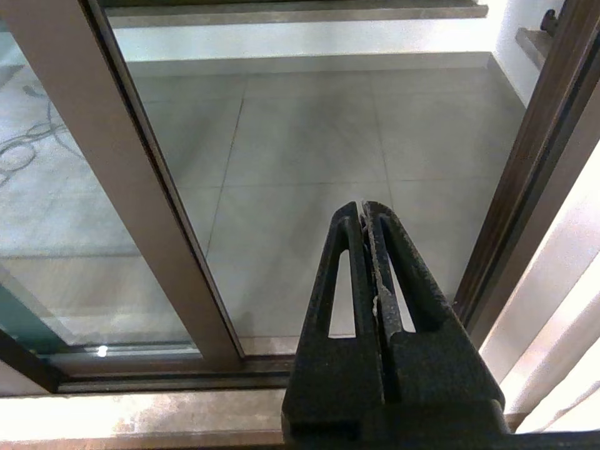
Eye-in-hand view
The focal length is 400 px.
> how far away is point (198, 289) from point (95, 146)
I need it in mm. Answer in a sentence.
A straight line from point (95, 146) to point (198, 289) would be 311 millimetres long.
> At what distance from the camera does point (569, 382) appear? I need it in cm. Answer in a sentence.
The range from the camera to point (569, 382) is 44.7 centimetres.
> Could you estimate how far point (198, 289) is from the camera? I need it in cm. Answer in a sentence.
The distance between the lens and point (198, 289) is 72.7 centimetres.
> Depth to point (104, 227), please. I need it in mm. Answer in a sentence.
The camera is separated from point (104, 227) by 652 millimetres.
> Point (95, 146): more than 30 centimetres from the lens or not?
yes
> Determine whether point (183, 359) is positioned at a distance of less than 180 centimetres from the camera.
yes
